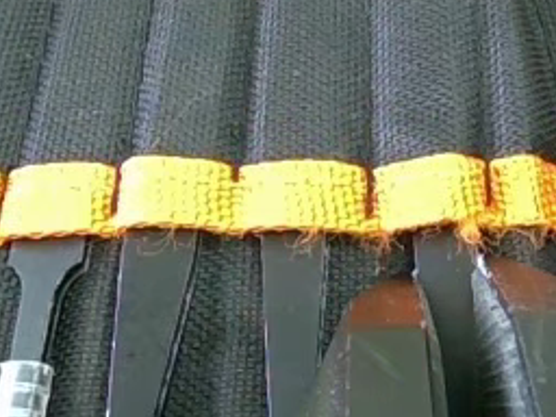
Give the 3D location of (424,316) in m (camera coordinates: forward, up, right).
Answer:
(0.083, -0.010, 0.014)

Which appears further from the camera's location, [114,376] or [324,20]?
[324,20]

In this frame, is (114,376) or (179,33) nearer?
(114,376)

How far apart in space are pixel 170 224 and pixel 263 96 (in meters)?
0.023

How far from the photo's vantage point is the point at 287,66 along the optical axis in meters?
0.121

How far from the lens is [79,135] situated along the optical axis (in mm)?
116

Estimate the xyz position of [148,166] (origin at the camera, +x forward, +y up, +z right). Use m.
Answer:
(0.111, 0.005, -0.016)

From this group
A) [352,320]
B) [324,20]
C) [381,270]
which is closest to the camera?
[352,320]

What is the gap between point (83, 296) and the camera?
0.106m

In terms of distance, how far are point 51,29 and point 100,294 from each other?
0.150ft

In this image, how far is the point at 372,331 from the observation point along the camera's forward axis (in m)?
0.079

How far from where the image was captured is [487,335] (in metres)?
0.088

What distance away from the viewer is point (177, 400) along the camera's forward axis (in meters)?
0.099

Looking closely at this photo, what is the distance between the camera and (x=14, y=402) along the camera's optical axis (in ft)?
0.317

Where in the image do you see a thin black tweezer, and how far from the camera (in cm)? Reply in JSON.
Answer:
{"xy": [439, 285], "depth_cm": 10.0}

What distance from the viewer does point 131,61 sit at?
12.4 centimetres

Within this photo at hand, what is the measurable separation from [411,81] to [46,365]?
59 mm
